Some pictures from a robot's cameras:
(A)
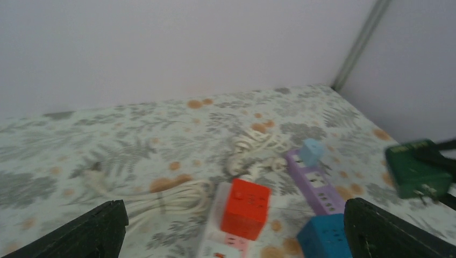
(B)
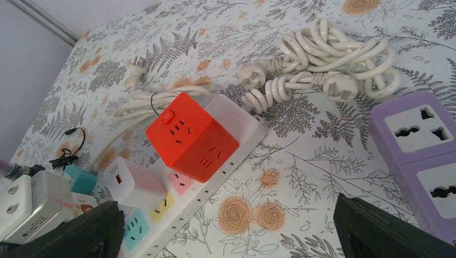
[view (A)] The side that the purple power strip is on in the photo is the right.
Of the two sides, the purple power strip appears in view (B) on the right.
